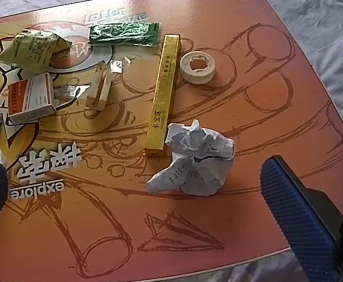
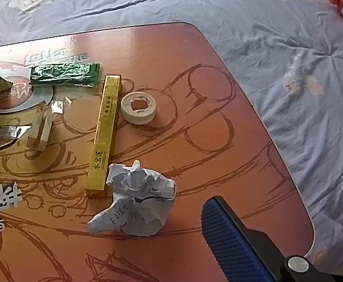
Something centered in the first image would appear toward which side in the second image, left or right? left
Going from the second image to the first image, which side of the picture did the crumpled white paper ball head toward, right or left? right
